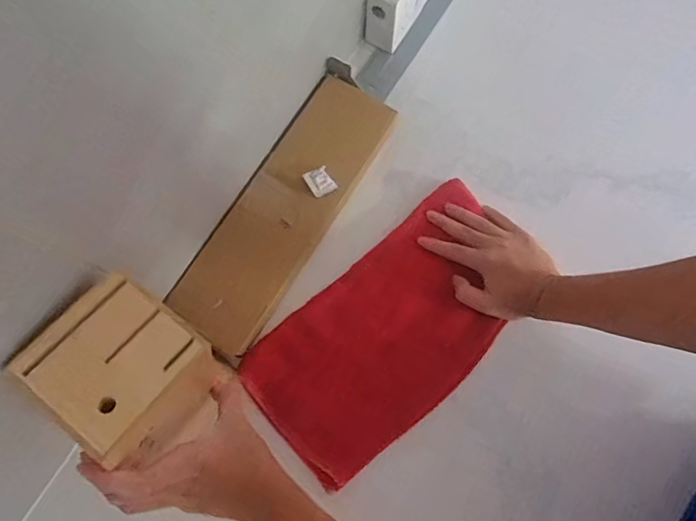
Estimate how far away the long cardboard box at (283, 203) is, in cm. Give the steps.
Endpoints: (369, 94), (200, 333)
Real span ≈ 33.6 cm
Span in pixels = √((369 − 200)² + (333 − 94)²) = 293 px
Focal length ≈ 490 px
Distance = focal length × real span ÷ span in pixels = 490 × 33.6 ÷ 293 = 56.2 cm
